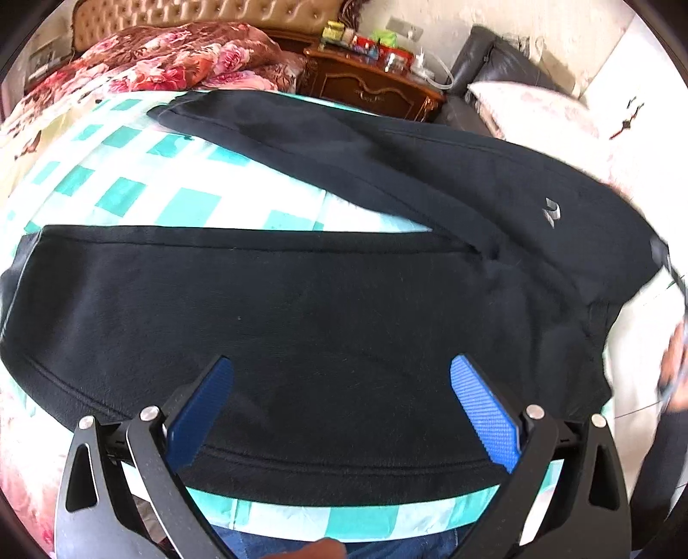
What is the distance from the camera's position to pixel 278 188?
27.5 cm

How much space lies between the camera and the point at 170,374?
15.5cm

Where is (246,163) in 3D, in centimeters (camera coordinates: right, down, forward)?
(-11.8, -14.5, 28.3)

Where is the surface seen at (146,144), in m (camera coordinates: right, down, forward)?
(-0.290, -0.204, 0.269)

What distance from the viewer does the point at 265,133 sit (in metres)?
0.305

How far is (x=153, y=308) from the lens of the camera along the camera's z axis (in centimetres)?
17.3

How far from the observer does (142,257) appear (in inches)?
7.40

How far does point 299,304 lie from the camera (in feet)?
0.690

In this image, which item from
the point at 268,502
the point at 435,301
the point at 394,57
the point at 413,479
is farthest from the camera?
the point at 394,57

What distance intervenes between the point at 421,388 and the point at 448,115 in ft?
3.158

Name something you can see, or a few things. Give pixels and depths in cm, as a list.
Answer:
- checked bed cover (141, 189): 23.1 cm

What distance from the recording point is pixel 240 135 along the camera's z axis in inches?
11.35

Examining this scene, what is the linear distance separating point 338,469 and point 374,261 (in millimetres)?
182

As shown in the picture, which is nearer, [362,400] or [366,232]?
[362,400]

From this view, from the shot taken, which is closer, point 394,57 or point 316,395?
point 316,395

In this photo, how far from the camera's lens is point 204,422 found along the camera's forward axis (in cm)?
7.9

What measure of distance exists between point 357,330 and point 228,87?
85.1cm

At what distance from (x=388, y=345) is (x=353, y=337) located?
1.19 inches
